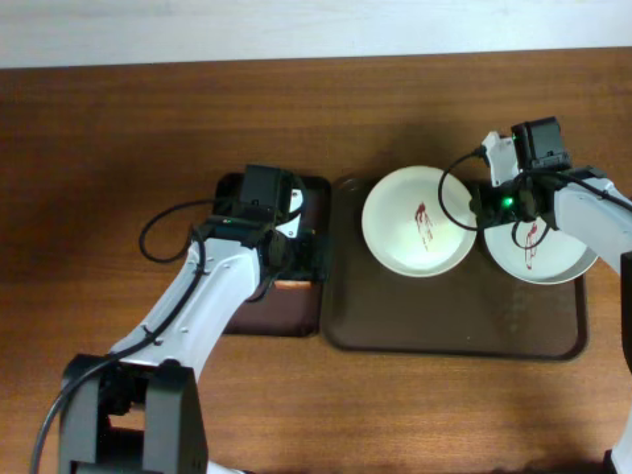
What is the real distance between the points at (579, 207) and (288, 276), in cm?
38.5
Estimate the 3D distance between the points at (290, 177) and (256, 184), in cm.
5.1
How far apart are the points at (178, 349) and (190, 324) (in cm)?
3.2
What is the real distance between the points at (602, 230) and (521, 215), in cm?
23.1
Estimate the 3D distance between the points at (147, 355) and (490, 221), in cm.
52.1
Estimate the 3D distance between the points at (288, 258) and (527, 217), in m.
0.33
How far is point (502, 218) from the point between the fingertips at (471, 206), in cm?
10.3
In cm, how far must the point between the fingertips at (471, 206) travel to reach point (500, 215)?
10.3
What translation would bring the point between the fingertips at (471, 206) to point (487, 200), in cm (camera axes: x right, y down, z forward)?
1.1, -0.4, -10.5
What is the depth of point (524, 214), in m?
0.82
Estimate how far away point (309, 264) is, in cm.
80.2
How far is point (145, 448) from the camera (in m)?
0.44
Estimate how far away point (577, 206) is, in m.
0.65
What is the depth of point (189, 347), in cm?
48.0
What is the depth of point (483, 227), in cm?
86.1
